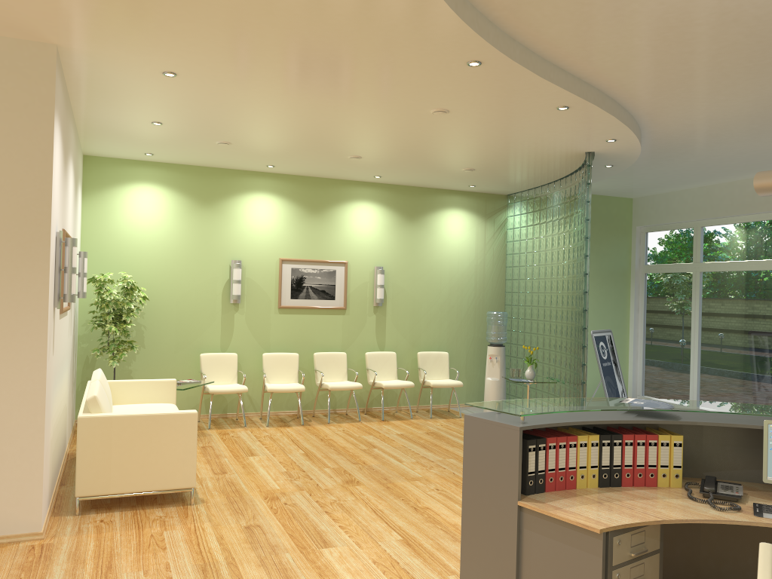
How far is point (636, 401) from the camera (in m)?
3.865
